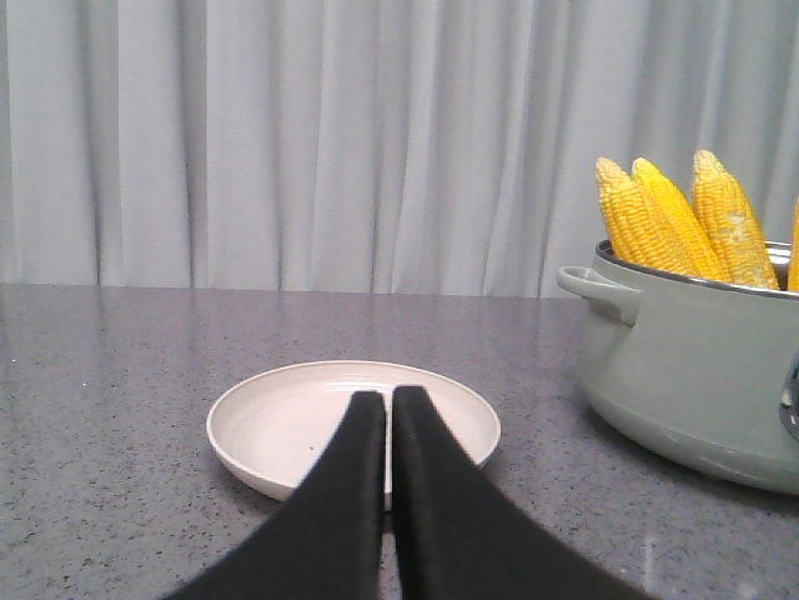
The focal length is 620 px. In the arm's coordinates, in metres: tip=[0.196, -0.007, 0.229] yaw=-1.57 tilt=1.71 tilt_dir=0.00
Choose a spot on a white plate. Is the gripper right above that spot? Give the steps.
White plate: at (289, 418)
Going straight down, the gripper lands: below the image
Offset right in the image ≈ -0.059 m
Offset up in the image ≈ 0.307 m
Image right, in the arm's axes = (cos(yaw), sin(yaw)) = (cos(-1.57), sin(-1.57)) = (0.001, -1.000)
Image up, in the arm's axes = (-sin(yaw), cos(yaw)) = (1.000, 0.001)
Move = offset right * image right + offset up * image up = -0.059 * (0.001, -1.000) + 0.307 * (1.000, 0.001) = (0.307, 0.059) m
Goal = tip + move = (0.196, -0.007) + (0.307, 0.059) = (0.503, 0.052) m
Length of the move = sqrt(0.307^2 + 0.059^2) = 0.313 m
Lined up (within 0.02 m)? 0.313 >= 0.02, so no
